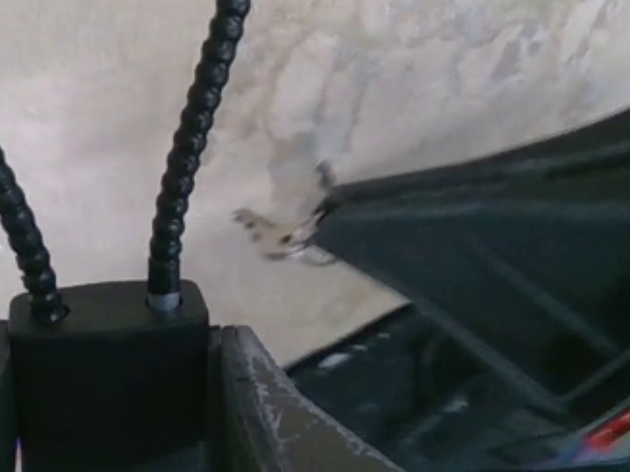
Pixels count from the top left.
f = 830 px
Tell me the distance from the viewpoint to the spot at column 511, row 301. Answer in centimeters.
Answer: approximately 22.8 cm
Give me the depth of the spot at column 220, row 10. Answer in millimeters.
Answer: approximately 127 mm
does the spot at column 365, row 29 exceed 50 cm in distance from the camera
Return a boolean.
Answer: false
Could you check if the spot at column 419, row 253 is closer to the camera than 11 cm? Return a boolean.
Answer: false
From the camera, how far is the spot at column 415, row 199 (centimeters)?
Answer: approximately 21.9 cm
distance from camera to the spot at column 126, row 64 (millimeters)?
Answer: approximately 259 mm
